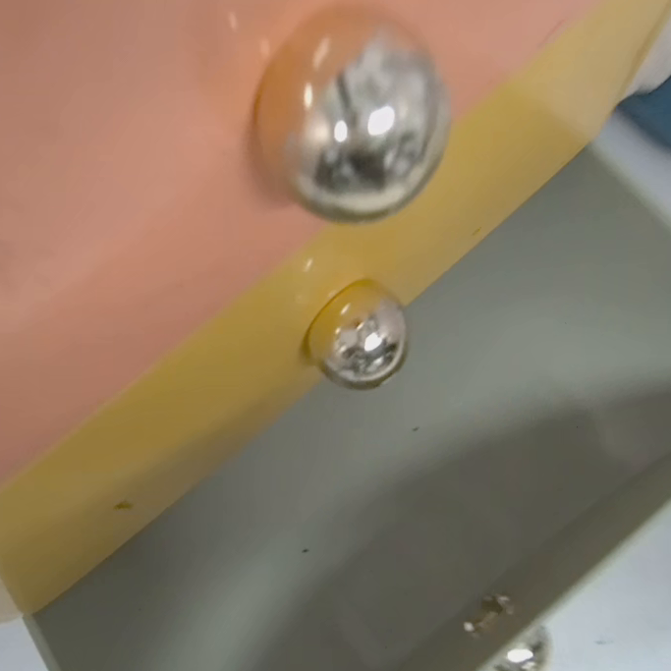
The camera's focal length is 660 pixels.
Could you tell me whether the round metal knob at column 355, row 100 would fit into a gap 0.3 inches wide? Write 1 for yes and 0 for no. 0
